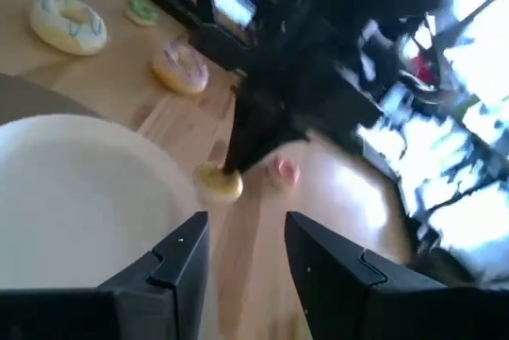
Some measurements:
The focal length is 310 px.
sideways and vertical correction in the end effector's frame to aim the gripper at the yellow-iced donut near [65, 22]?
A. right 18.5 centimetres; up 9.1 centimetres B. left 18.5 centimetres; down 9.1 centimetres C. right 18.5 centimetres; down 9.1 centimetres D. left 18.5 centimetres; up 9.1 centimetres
D
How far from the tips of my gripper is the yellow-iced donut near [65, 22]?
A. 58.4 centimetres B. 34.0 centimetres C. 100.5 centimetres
B
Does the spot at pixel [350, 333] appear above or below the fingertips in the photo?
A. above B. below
B
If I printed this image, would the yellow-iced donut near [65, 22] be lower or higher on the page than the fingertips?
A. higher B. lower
A
